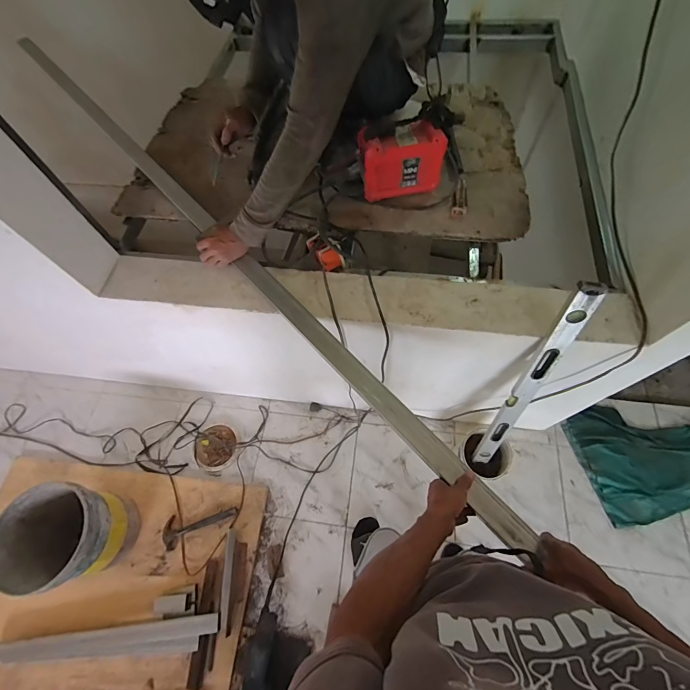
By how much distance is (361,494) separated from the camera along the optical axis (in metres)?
1.345

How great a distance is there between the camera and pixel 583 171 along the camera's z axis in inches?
41.71

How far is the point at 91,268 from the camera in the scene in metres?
0.870

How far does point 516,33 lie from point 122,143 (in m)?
1.518

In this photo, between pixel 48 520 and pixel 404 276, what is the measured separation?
133.6cm

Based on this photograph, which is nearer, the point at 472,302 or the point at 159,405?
the point at 472,302

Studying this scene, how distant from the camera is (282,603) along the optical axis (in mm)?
1198

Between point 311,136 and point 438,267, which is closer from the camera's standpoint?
point 311,136

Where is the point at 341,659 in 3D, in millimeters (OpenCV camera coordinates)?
(-3, 261, 292)

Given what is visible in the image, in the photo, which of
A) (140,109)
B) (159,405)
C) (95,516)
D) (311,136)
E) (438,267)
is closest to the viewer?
(311,136)

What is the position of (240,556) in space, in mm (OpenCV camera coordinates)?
(-375, 755, 1261)

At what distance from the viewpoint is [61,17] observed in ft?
5.736

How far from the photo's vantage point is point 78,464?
55.84 inches

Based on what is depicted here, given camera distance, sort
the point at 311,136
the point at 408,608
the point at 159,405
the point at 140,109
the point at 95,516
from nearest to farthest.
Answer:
1. the point at 408,608
2. the point at 311,136
3. the point at 95,516
4. the point at 159,405
5. the point at 140,109

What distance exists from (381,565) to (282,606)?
40.08 inches

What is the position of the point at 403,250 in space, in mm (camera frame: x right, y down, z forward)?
(315, -510, 1894)

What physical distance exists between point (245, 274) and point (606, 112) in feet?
3.658

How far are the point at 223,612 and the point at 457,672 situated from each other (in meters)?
1.212

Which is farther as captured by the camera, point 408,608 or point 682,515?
point 682,515

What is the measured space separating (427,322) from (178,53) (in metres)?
2.316

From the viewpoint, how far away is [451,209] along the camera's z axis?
0.952m

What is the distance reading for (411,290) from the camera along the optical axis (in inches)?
34.20

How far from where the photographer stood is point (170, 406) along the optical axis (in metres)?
1.538
